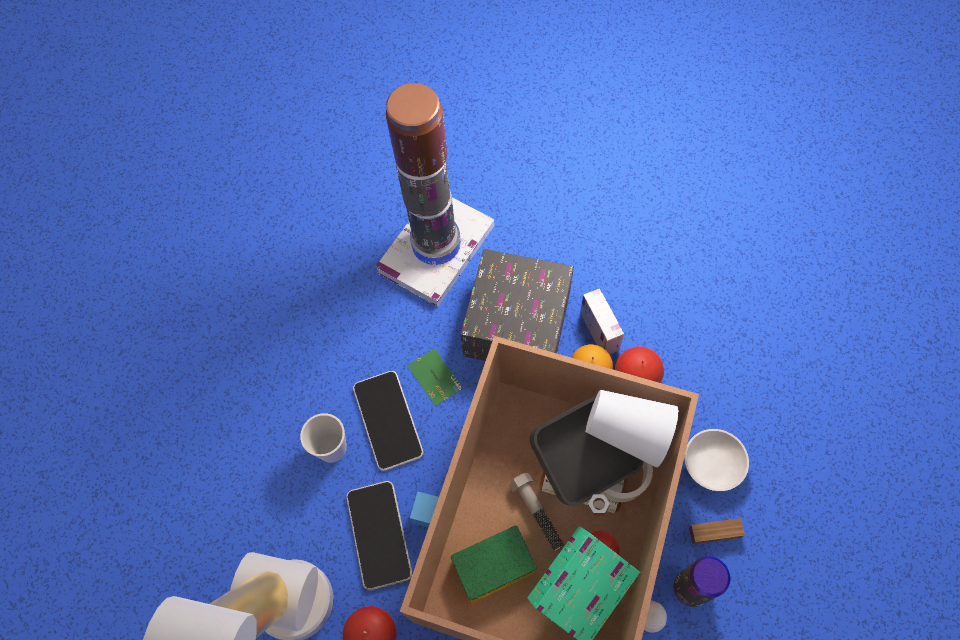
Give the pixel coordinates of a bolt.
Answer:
(536, 509)

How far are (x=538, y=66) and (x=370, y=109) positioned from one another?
0.33m

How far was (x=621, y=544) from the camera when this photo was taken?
1.28 metres

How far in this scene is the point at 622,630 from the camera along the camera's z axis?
4.045 feet

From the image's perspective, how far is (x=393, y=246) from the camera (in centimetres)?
147.9

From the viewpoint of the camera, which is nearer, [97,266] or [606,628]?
[606,628]

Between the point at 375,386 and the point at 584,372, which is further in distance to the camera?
the point at 375,386

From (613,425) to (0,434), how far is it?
0.98 metres

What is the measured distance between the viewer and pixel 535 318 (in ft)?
4.39

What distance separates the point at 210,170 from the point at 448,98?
464 millimetres

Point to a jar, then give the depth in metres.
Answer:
(416, 129), 1.129 metres

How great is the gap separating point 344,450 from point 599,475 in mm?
398

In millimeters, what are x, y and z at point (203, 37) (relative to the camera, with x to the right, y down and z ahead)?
(-553, -565, 1714)

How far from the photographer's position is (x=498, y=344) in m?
1.25

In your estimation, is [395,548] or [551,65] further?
[551,65]

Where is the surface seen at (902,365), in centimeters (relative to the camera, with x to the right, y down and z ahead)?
(68.2, 7.3, 138.5)

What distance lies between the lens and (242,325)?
145.3 cm

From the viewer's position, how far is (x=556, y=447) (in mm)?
1222

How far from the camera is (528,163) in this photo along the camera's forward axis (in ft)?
5.14
